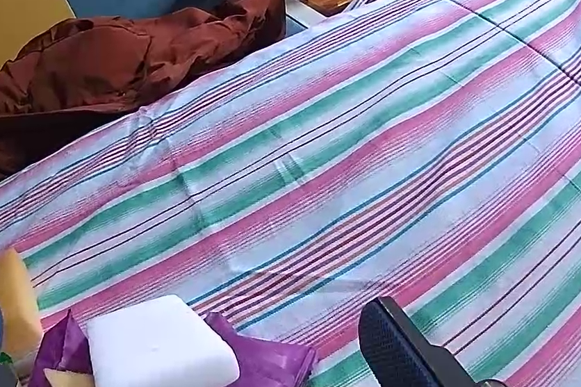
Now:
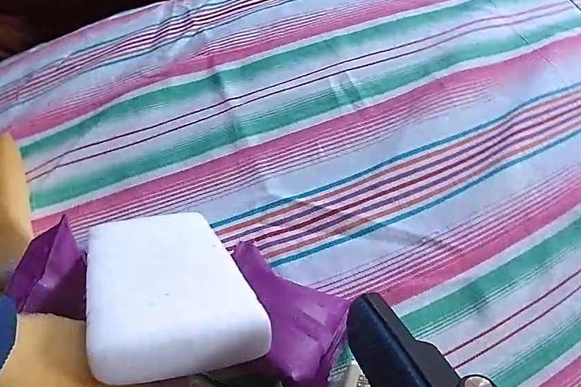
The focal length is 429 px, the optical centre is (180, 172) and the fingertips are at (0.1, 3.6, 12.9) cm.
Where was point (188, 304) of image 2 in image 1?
[172, 353]
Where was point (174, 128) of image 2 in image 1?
[148, 228]
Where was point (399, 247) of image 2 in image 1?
[348, 294]
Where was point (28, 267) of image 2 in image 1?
[46, 353]
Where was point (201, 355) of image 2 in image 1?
out of view
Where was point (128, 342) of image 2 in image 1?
[128, 386]
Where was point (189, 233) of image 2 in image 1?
[169, 307]
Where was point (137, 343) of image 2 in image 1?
[135, 386]
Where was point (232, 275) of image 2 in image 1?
[206, 331]
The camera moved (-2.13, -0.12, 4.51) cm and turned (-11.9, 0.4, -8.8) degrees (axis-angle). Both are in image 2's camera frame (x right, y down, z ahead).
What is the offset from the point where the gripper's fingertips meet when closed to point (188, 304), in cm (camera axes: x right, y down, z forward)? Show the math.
Same point in image 1: (172, 353)
Lens distortion: too large to triangulate
Depth: about 12.9 cm
Right of the camera = (x - centre x) * depth / focal length = (188 - 180) * 12.9 / 429 = 0.2 cm
Down from the camera = (y - centre y) * depth / focal length = (304 - 172) * 12.9 / 429 = 4.0 cm
From the fingertips = (right, down, depth) - fingertips = (0.2, 4.0, 12.9) - (0.1, 3.6, 12.9) = (0.1, 0.4, 0.0) cm
Between the fingers? yes
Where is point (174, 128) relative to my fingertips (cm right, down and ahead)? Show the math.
Same point in image 1: (148, 228)
Lens distortion: small
Without the rotation = (148, 228) rotated by (11.9, -0.4, 8.8) degrees = (144, 133)
Disparity in x = 144 - 174 = -30 px
Pixels from centre = 144 - 180 = -36 px
Depth = (focal length * move right - pixels from centre * move ahead) / disparity = (429 * (-2.13) - (-36) * 4.51) / (-30) = (-913.77 - (-162.36)) / (-30) = -751.41 / (-30) = 25.0 cm
Right of the camera = (x - centre x) * depth / focal length = (174 - 180) * 25.0 / 429 = -0.3 cm
Down from the camera = (y - centre y) * depth / focal length = (128 - 172) * 25.0 / 429 = -2.6 cm
From the fingertips = (right, down, depth) - fingertips = (-0.3, -2.6, 25.0) - (0.1, 3.6, 12.9) = (-0.4, -6.2, 12.1) cm
Between the fingers? no
